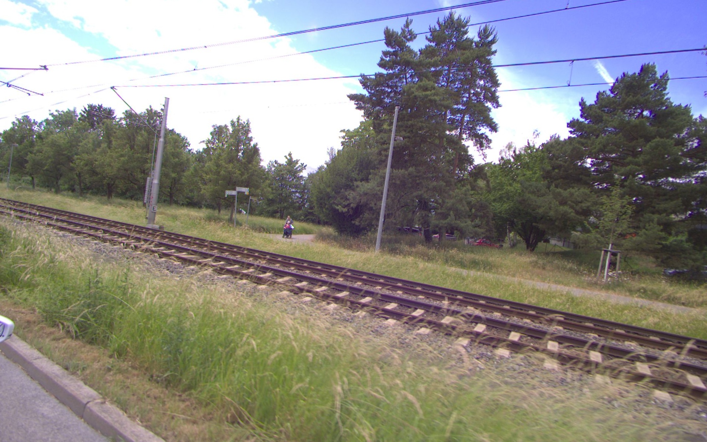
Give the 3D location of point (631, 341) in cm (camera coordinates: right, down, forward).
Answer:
(578, 222, 759)

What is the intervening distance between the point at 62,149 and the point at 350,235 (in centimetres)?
4022

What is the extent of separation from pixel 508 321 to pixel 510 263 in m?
13.2

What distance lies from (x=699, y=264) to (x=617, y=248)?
3542 mm

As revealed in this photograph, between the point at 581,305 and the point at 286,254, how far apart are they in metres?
12.4

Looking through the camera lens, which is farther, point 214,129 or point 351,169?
point 214,129

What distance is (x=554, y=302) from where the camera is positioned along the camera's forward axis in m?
11.9

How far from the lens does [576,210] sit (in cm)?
2389

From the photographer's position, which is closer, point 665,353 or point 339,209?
point 665,353

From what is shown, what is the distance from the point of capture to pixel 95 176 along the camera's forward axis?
43319 mm

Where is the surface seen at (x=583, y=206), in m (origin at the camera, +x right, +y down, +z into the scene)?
(14.21, -1.45, 22.59)

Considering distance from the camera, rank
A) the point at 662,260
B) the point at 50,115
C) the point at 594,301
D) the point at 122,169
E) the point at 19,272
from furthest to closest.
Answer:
the point at 50,115
the point at 122,169
the point at 662,260
the point at 594,301
the point at 19,272

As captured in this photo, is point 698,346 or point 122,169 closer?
point 698,346

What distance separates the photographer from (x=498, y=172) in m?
43.1

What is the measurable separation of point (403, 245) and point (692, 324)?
43.9ft

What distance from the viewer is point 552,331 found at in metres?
7.44

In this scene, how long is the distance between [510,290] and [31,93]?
23.5 metres

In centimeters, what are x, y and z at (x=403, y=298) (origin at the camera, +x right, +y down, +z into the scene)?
(115, 154, 864)

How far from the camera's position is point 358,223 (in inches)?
932

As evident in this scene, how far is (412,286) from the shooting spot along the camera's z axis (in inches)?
463

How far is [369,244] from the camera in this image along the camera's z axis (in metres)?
23.5

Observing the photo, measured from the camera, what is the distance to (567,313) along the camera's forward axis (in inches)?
462

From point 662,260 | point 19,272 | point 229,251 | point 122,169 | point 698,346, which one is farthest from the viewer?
point 122,169
